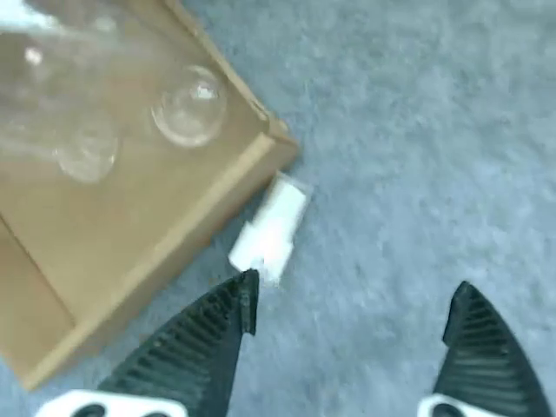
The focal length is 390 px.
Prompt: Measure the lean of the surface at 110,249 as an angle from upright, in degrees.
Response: ~90°

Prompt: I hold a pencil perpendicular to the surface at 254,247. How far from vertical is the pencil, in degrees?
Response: ~6°

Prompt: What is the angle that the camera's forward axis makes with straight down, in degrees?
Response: ~19°

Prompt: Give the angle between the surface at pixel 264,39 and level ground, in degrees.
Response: ~0°

